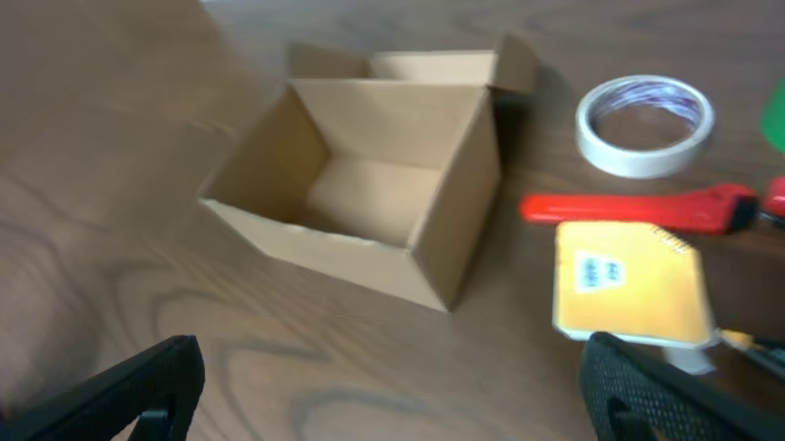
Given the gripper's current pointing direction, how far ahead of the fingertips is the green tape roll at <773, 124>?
about 215 mm
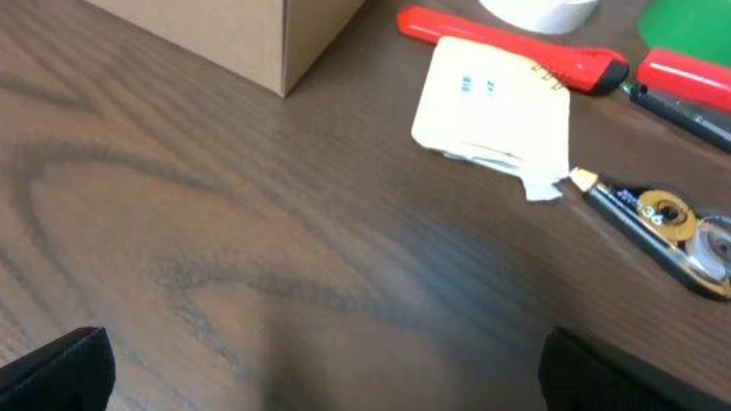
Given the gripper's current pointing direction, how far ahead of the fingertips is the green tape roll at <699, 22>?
about 231 mm
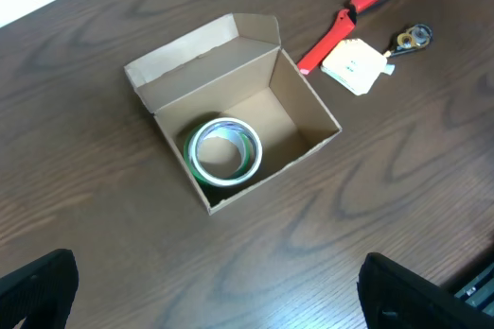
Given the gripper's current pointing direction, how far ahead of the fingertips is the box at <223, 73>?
about 340 mm
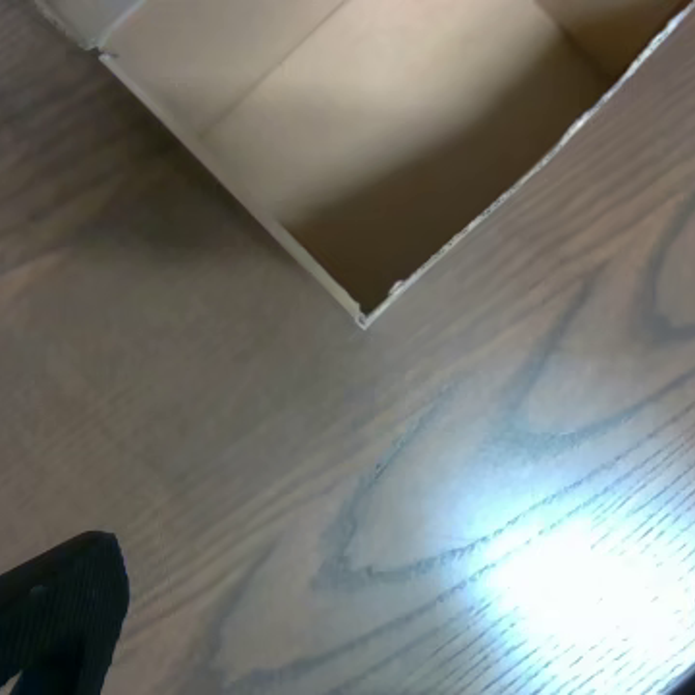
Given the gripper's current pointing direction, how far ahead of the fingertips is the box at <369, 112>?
about 276 mm
